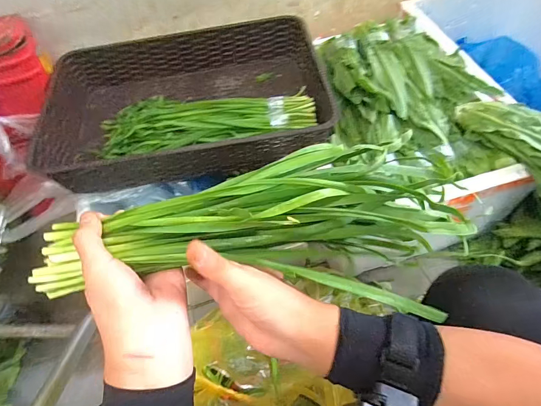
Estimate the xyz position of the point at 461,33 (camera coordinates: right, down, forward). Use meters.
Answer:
(0.623, -0.554, 1.108)

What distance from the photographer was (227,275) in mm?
268

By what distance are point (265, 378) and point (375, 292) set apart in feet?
1.217

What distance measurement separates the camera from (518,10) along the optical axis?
102.1cm

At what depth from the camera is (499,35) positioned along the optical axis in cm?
108.5

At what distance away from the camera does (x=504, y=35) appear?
1.070 metres

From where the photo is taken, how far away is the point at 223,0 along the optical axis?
2.748 ft

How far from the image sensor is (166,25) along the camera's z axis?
0.842 m

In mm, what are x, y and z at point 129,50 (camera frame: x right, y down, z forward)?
(-330, -358, 794)

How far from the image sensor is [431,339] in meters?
0.271

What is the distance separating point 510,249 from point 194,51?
86.1cm

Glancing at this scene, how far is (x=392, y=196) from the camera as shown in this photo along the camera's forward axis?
316mm

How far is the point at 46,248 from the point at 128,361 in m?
0.127

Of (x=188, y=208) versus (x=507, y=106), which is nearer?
(x=188, y=208)

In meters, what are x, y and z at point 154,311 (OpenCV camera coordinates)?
(-0.090, 0.084, 0.263)

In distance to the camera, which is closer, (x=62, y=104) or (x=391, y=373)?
(x=391, y=373)

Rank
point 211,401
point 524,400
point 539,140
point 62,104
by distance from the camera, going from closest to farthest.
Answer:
point 524,400
point 211,401
point 539,140
point 62,104

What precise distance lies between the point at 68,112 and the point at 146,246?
1.967 feet

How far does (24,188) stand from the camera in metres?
0.695

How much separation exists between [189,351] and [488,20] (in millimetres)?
1290

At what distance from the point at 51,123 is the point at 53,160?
0.279 ft

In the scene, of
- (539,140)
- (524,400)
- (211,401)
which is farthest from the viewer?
(539,140)

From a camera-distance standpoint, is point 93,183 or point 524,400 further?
point 93,183
